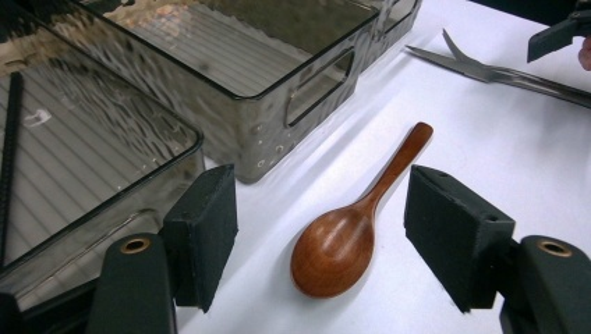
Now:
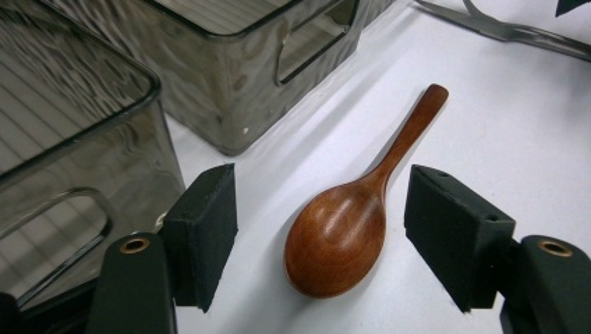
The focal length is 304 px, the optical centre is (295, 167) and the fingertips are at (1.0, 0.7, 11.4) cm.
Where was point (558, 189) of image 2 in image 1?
[527, 213]
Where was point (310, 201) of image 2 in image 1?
[312, 221]
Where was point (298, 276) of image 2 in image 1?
[301, 280]
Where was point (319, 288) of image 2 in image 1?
[318, 291]
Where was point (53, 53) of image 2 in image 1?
[116, 106]
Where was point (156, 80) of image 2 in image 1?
[201, 133]
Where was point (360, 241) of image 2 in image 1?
[353, 255]
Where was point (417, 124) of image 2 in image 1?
[404, 157]
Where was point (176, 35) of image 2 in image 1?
[210, 95]
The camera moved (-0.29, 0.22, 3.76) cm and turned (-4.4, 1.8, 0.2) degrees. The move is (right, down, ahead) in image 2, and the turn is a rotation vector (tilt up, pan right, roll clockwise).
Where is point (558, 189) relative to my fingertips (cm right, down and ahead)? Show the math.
Same point in image 1: (527, 213)
Lens distortion: small
Corrected for the turn = (527, 213) rotated by (4.4, -1.8, -0.2) degrees = (511, 188)
Disparity in x = 511 - 558 = -47 px
Pixels from centre = 511 - 295 = 216 px
Depth = (focal length * move right - pixels from centre * move ahead) / disparity = (304 * (-0.29) - 216 * 3.76) / (-47) = (-88.16 - 812.16) / (-47) = -900.32 / (-47) = 19.2 cm
Right of the camera ≈ 16.8 cm
Down from the camera ≈ 1.4 cm
Offset = (right, down, depth) - fingertips = (16.8, 1.4, 19.2) - (1.0, 0.7, 11.4) = (15.8, 0.7, 7.8) cm
Would closing now pinch that exact spot? no
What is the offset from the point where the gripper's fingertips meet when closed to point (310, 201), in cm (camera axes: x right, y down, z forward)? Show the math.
Same point in image 1: (312, 221)
Lens distortion: small
Corrected for the turn = (312, 221) rotated by (4.4, -1.8, -0.2) degrees = (302, 197)
Disparity in x = 302 - 310 = -8 px, too small to triangulate
Estimated depth ≈ 16.8 cm
Right of the camera = (x - centre x) * depth / focal length = (310 - 295) * 16.8 / 304 = 0.8 cm
Down from the camera = (y - centre y) * depth / focal length = (201 - 167) * 16.8 / 304 = 1.9 cm
Offset = (right, down, depth) - fingertips = (0.8, 1.9, 16.8) - (1.0, 0.7, 11.4) = (-0.2, 1.2, 5.4) cm
Would closing now pinch that exact spot? no
